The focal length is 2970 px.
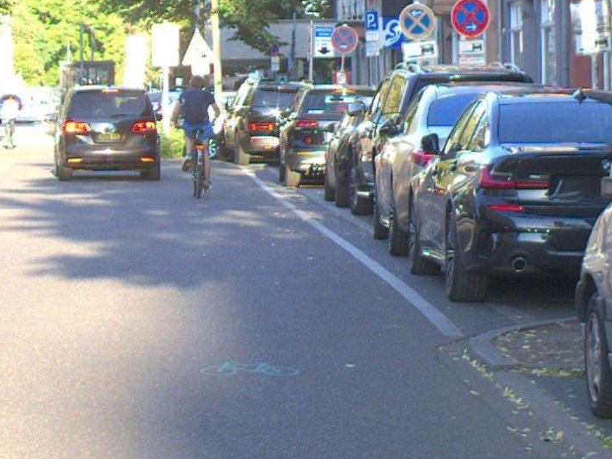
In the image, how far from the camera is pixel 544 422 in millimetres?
13513

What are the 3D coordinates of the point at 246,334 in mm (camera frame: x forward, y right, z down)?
(17923, -355, 625)

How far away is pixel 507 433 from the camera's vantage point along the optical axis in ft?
42.9

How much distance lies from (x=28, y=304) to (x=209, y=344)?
287cm

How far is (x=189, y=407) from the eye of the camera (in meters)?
13.9

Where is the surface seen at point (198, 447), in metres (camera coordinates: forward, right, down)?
(12.56, -0.45, 0.91)

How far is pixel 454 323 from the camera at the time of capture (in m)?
18.9

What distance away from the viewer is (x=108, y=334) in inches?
698

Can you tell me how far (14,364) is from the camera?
1585 cm

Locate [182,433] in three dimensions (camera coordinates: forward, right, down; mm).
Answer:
(12967, -535, 881)

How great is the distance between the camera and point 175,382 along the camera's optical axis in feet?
49.4

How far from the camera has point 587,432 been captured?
1293 centimetres

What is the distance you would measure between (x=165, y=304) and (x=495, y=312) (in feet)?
7.23

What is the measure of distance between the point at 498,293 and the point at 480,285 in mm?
137

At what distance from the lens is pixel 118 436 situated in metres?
12.9

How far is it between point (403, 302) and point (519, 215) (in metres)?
1.48
